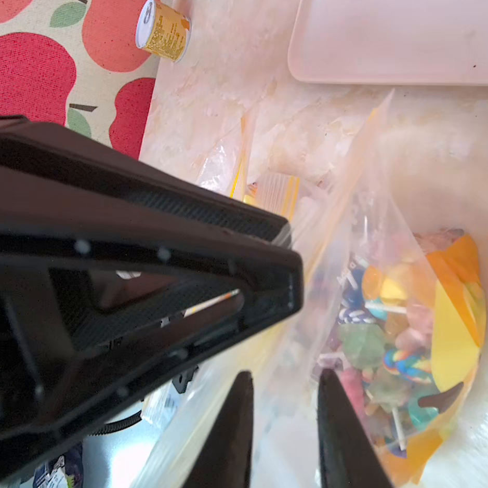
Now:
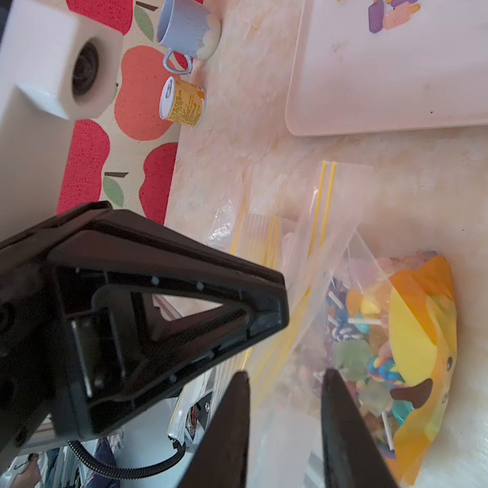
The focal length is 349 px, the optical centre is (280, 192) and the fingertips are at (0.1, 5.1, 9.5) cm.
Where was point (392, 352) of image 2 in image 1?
[425, 352]
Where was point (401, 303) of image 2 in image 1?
[444, 295]
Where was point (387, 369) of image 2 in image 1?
[408, 364]
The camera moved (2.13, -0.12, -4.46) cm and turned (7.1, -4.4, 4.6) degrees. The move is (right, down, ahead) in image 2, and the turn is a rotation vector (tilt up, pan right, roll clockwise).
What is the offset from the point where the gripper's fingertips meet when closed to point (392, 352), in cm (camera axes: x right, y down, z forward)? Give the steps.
In image 1: (425, 352)
Lens distortion: small
Without the rotation = (425, 352) rotated by (-7.1, 4.4, -4.6) degrees = (485, 400)
Disparity in x = 485 - 392 = 93 px
Pixels from centre = 485 - 280 = 205 px
Depth = (focal length * move right - pixels from centre * move ahead) / disparity = (349 * 2.13 - 205 * (-4.46)) / 93 = (743.37 - (-914.3)) / 93 = 1657.67 / 93 = 17.8 cm
Right of the camera: about 5.7 cm
Down from the camera: about 7.6 cm
From the fingertips = (right, down, depth) - fingertips = (5.7, 7.6, 17.8) - (0.1, 5.1, 9.5) = (5.6, 2.5, 8.3) cm
Between the fingers? no
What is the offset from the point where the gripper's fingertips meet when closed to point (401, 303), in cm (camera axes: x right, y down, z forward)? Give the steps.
In image 1: (444, 295)
Lens distortion: small
Without the rotation = (444, 295) rotated by (-7.1, 4.4, -4.6) degrees = (497, 334)
Disparity in x = 497 - 401 = 96 px
Pixels from centre = 497 - 280 = 217 px
Depth = (focal length * move right - pixels from centre * move ahead) / disparity = (349 * 2.13 - 217 * (-4.46)) / 96 = (743.37 - (-967.82)) / 96 = 1711.19 / 96 = 17.8 cm
Right of the camera: about 6.2 cm
Down from the camera: about 5.3 cm
From the fingertips = (right, down, depth) - fingertips = (6.2, 5.3, 17.8) - (0.1, 5.1, 9.5) = (6.1, 0.2, 8.3) cm
Between the fingers? no
